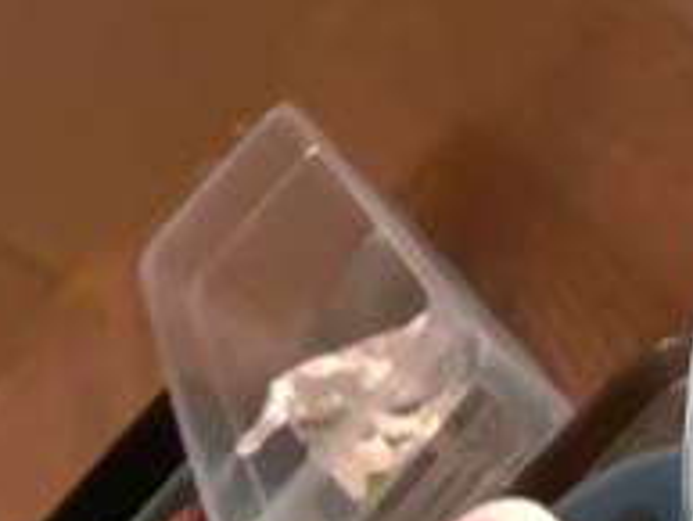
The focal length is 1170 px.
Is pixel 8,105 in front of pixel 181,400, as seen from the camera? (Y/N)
N

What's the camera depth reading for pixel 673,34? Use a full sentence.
The range from the camera to pixel 673,34 is 634 millimetres.

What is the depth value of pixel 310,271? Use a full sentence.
From the viewpoint of this photo, pixel 310,271 is 770 millimetres away.

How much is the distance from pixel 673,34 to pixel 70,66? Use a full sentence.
The actual distance between pixel 673,34 and pixel 70,66 is close to 611 millimetres.

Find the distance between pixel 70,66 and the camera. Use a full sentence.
Measured from the camera, pixel 70,66 is 1085 millimetres away.

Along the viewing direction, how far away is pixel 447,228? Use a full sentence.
Pixel 447,228 appears at a camera distance of 704 millimetres.

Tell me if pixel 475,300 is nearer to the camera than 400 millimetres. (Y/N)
N

